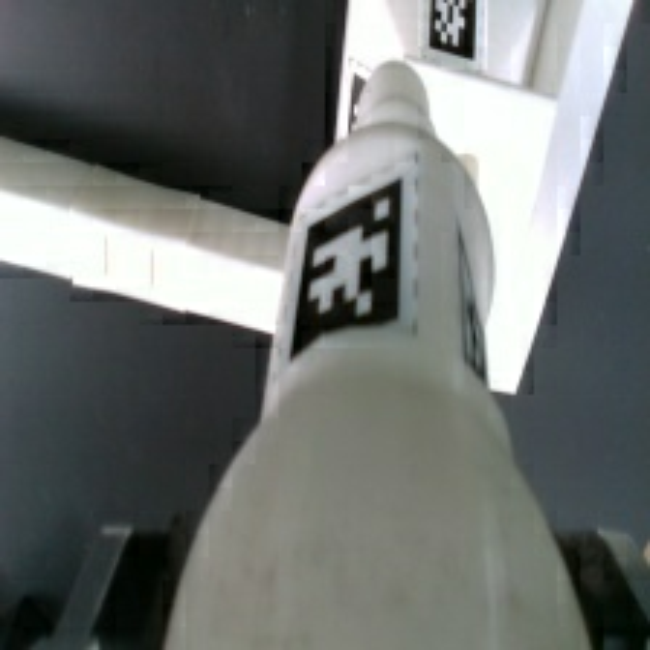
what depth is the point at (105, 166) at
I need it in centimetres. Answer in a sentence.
The depth is 22.8 cm.
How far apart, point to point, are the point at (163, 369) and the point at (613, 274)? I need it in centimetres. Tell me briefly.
25.6 cm or so.
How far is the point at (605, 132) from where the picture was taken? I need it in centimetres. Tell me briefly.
Somewhere near 23.3 cm.
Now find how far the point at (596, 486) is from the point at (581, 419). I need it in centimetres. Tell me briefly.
3.7 cm or so.
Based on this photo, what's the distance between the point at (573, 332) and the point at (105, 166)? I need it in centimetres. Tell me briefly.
Somewhere around 25.9 cm.
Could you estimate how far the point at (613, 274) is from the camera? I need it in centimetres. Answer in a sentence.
That's 25.7 cm.
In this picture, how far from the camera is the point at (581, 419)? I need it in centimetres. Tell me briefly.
Maybe 28.7 cm.
